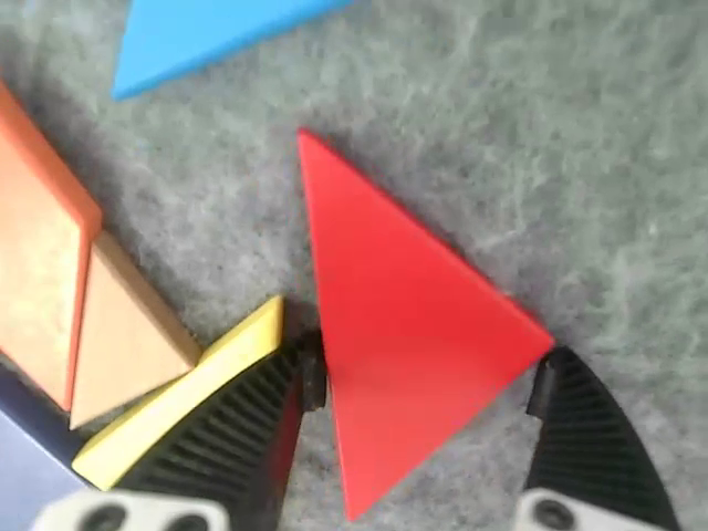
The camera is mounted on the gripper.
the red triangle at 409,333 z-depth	10.6 centimetres
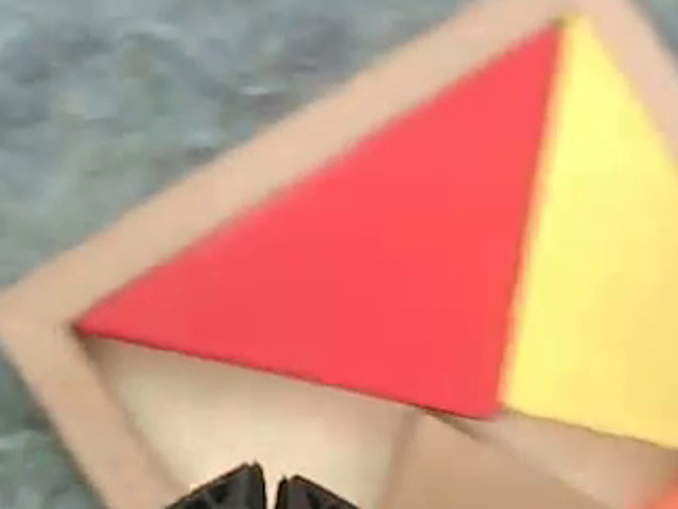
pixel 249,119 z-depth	16.8 centimetres
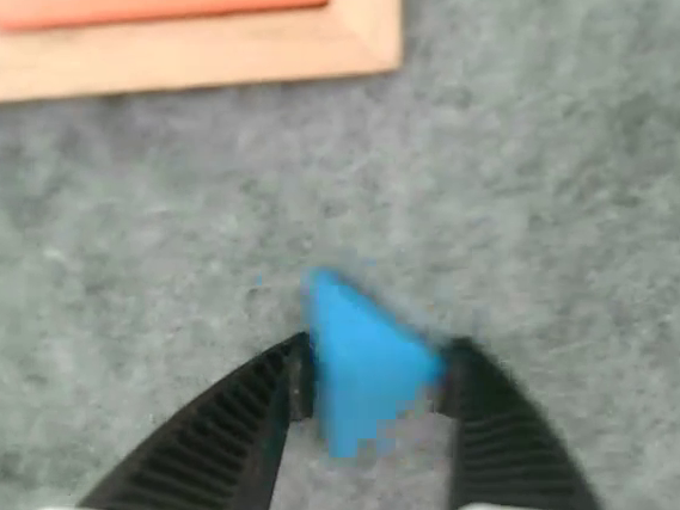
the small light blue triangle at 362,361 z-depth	11.5 centimetres
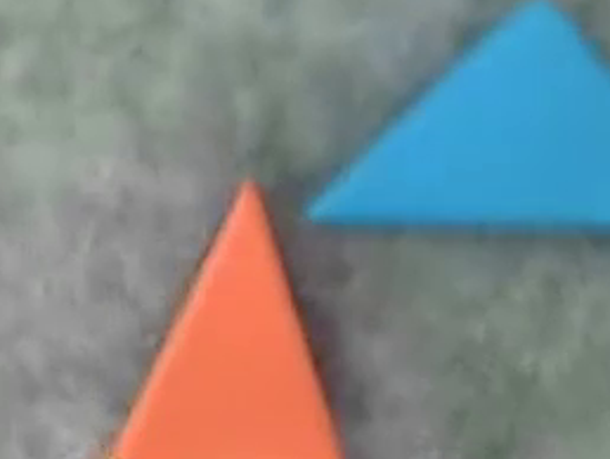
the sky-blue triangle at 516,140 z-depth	12.5 centimetres
